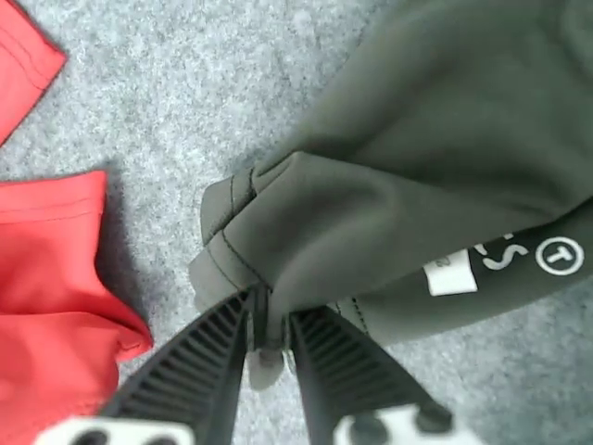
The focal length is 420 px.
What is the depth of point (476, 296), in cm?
13.6
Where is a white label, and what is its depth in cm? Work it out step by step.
Pixel: (450, 273)
Opposite edges: (427, 281), (470, 270)
Apparent span = √((470 − 427)² + (281 − 270)²) = 44 px
Actual span ≈ 1.4 cm
Depth = focal length × actual span ÷ apparent span = 420 × 1.4 ÷ 44 = 13.4 cm
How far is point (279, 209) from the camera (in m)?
0.139
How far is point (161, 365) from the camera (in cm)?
9.3
